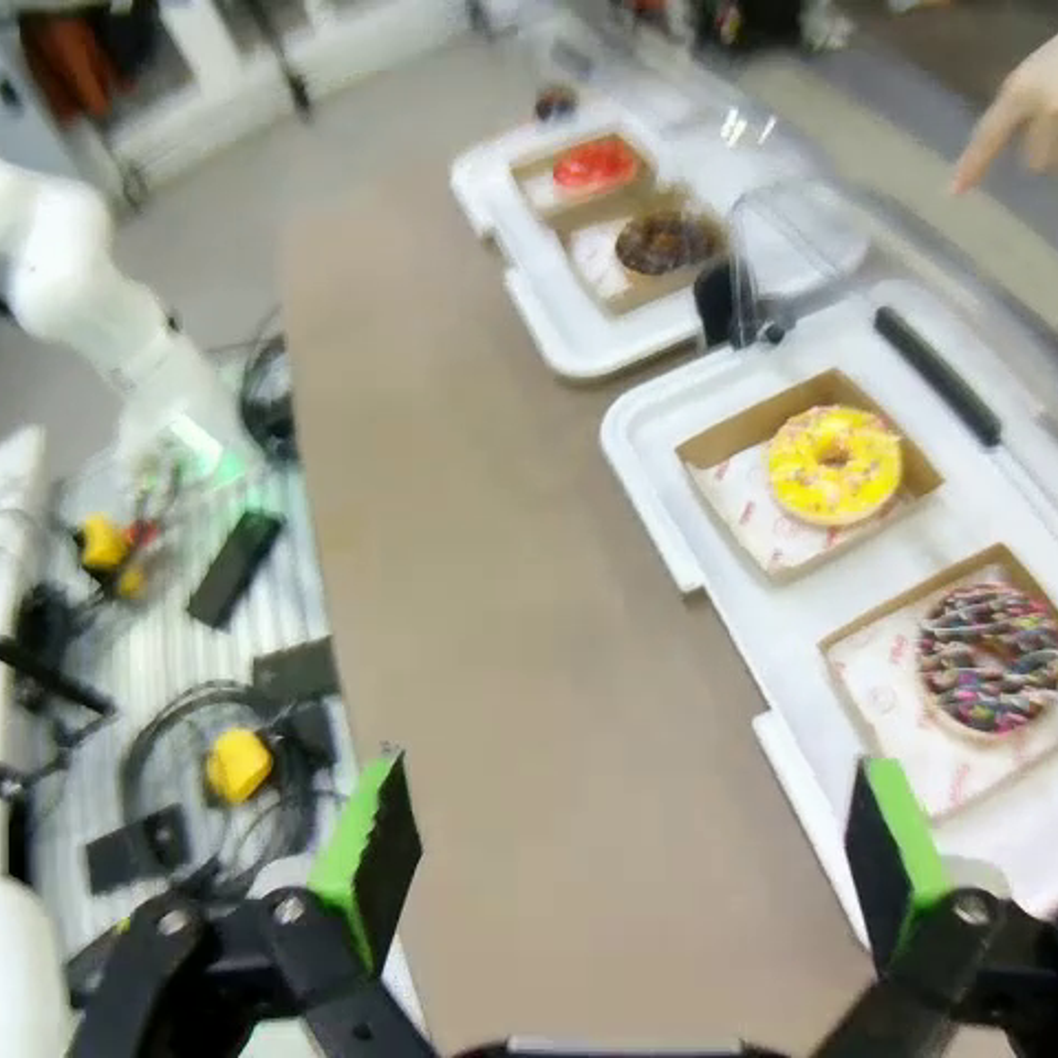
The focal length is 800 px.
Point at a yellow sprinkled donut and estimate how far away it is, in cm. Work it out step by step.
Pixel: (836, 457)
Edge pixels: (768, 466), (900, 466)
Apparent span = 900 − 768 = 132 px
True span ≈ 9.1 cm
Depth = focal length × true span / apparent span = 800 × 9.1 / 132 = 55.2 cm
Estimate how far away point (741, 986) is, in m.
0.396
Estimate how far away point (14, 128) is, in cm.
268.3
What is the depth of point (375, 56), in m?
3.660
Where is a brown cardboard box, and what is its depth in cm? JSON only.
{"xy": [997, 761], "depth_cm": 41.6}
